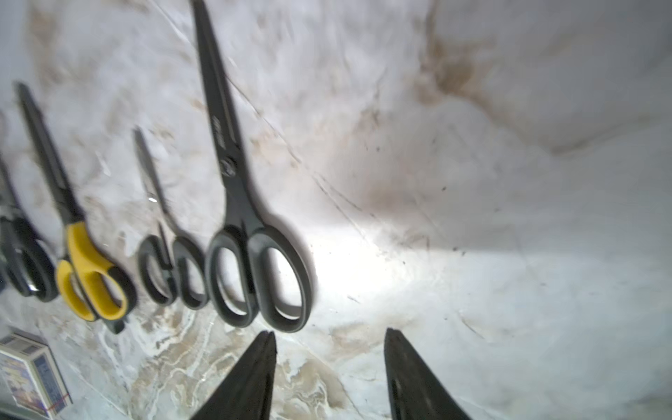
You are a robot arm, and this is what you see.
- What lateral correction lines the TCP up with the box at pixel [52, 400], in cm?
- Left by 32.0 centimeters
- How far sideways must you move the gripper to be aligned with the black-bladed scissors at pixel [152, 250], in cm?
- Left by 12.5 centimeters
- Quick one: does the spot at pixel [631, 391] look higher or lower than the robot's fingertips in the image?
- Lower
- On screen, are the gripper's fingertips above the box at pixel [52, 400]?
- Yes
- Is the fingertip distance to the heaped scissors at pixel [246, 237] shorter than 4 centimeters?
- No
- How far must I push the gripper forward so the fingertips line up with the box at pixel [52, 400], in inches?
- About 3.3 inches
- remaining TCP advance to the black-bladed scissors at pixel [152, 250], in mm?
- About 71 millimeters
